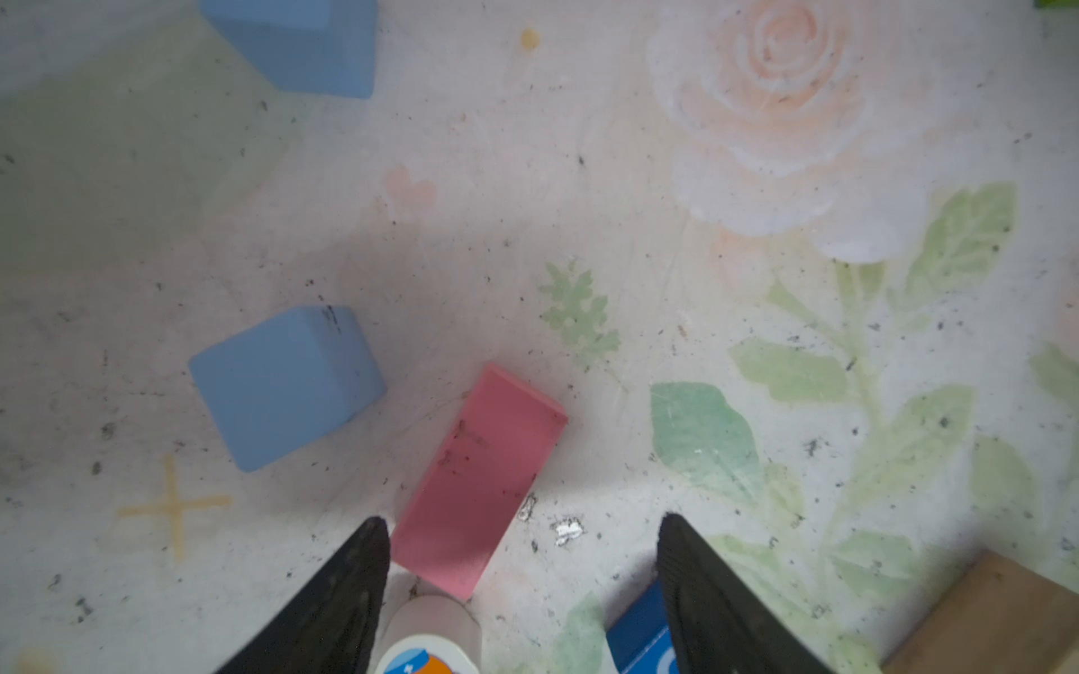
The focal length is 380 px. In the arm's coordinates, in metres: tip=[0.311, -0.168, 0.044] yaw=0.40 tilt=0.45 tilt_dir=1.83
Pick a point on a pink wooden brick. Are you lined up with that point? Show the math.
Pink wooden brick: pixel (478, 478)
Where the gripper would land: (519, 506)
Error right in the image ≈ -0.012 m
Error up in the image ≈ 0.008 m
Image right, in the arm's axes = (cos(yaw), sin(yaw)) = (cos(0.40), sin(0.40)) = (0.921, 0.389)
Image up, in the arm's axes = (-sin(yaw), cos(yaw)) = (-0.389, 0.921)
Move = error right · image right + error up · image up = -0.012 · (0.921, 0.389) + 0.008 · (-0.389, 0.921) = (-0.014, 0.003) m
Goal = tip + move = (0.311, -0.168) + (-0.014, 0.003) = (0.297, -0.165) m
Length of the move = √((-0.014)² + 0.003²) = 0.014 m
Lined up (within 0.02 m)? 0.014 < 0.02, so yes
